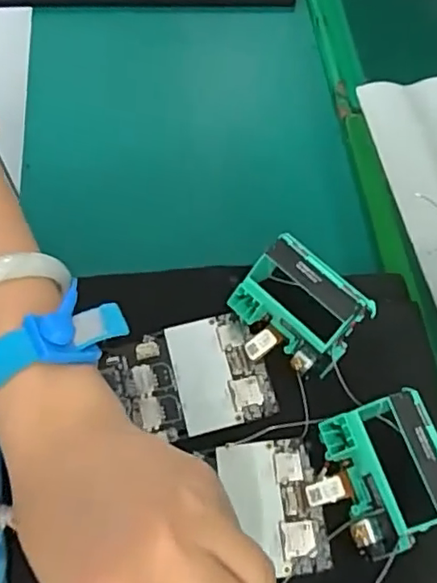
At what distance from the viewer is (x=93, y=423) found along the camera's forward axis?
0.867 feet

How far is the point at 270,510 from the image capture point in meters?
0.323

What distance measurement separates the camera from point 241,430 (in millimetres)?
341

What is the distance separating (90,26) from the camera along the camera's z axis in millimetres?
569

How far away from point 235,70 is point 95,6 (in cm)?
15.2

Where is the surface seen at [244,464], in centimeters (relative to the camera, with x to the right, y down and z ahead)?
(1.5, 9.4, 33.4)

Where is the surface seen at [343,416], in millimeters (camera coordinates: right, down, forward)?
(64, 63, 310)

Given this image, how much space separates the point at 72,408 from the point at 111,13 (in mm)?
436

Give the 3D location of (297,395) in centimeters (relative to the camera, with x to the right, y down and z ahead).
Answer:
(4.5, 5.8, 34.5)

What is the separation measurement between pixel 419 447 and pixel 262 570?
0.324ft

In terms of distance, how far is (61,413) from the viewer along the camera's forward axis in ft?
0.866

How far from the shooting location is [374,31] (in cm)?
92.5

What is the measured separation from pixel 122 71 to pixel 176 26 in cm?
8.0

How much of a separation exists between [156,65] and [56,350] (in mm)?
425

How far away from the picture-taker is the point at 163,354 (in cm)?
36.0

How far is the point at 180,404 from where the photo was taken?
0.346 meters

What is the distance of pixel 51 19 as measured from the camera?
1.842ft

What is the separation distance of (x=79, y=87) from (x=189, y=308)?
1.222ft
